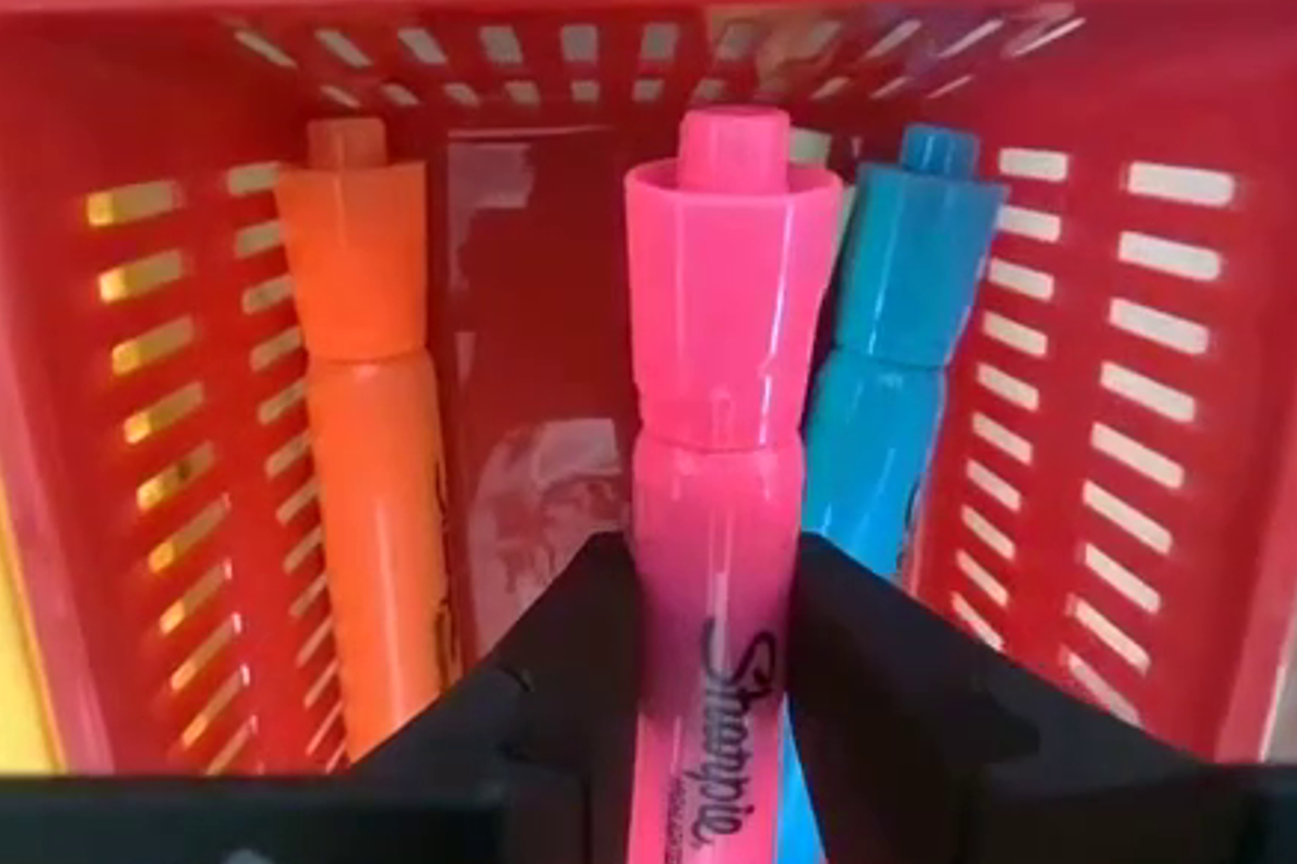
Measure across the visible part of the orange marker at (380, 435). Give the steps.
True size ≈ 1.7 cm
Endpoints: (310, 440), (440, 431)
Size in the image = √((440 - 310)² + (440 - 431)²) = 130 px
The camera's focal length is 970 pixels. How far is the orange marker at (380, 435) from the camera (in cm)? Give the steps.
Distance = focal length · true size / size in the image = 970 · 1.7 / 130 = 12.7 cm
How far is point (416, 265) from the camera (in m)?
0.122
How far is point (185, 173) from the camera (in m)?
0.099
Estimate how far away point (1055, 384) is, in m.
0.115
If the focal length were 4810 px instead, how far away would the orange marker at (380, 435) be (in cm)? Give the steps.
Distance = focal length · true size / size in the image = 4810 · 1.7 / 130 = 62.9 cm
